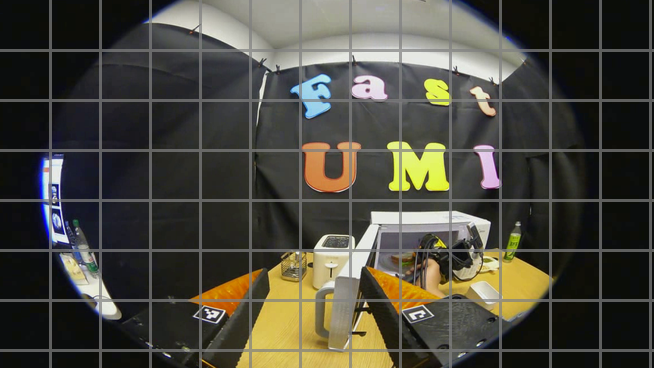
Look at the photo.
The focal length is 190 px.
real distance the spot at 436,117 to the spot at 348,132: 21.3 in.
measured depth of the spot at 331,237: 22.7 in.
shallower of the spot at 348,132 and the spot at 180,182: The spot at 180,182.
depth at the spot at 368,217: 34.7 in.
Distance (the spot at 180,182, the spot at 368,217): 34.5 in.
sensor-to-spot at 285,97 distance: 39.5 in.
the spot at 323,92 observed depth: 38.7 in.
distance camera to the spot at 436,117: 33.6 in.
